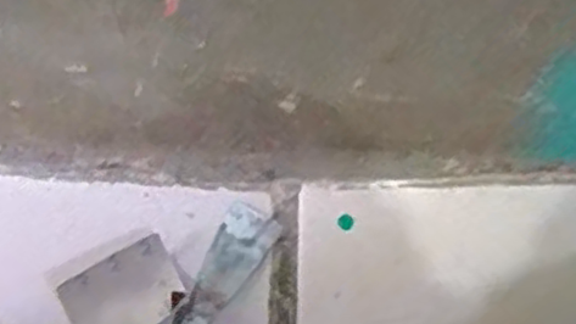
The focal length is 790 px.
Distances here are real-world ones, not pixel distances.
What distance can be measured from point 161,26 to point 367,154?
236 mm

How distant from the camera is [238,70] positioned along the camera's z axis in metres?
0.552

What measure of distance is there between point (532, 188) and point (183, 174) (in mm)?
298

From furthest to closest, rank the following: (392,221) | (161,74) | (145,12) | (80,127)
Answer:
(392,221), (80,127), (161,74), (145,12)

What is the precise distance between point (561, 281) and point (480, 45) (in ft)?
0.836

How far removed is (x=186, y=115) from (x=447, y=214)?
245mm

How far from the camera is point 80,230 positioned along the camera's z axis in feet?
2.279

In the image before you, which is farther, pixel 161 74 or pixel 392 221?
pixel 392 221

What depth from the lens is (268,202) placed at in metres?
0.725

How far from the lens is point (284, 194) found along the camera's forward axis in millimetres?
724

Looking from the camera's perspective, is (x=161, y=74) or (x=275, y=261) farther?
(x=275, y=261)

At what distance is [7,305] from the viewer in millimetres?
660

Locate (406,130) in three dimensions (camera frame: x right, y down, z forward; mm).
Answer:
(89, -24, 634)

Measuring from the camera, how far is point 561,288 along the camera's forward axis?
682 mm

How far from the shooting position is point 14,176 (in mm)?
707

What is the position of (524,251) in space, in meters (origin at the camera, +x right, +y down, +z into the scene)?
(0.191, 0.074, 0.685)

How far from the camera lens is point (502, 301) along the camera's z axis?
2.228 feet

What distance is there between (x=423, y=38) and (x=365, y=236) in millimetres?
240

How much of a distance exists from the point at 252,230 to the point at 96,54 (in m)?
0.239

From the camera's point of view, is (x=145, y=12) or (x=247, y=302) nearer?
(x=145, y=12)

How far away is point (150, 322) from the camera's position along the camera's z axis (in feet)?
2.158

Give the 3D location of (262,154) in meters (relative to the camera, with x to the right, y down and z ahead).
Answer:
(-0.022, -0.007, 0.677)

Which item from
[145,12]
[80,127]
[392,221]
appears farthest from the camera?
[392,221]
